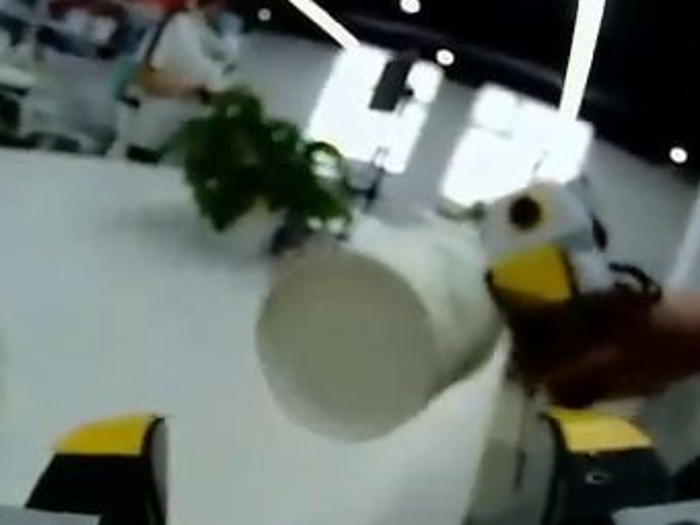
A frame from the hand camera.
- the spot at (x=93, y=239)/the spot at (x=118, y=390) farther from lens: spot at (x=93, y=239)
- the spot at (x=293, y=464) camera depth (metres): 0.380
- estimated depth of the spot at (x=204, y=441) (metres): 0.360
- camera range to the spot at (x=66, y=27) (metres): 3.587
